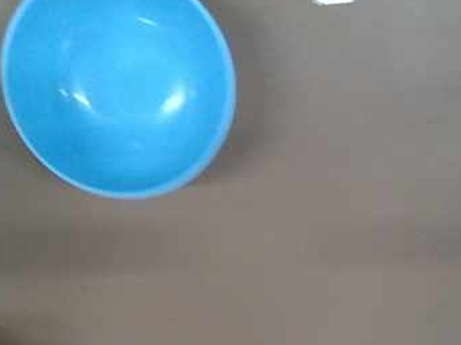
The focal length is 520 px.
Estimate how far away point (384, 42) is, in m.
0.361
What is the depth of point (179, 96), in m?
0.349
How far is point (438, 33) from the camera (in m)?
0.361
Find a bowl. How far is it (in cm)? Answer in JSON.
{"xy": [117, 77], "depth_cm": 34.6}
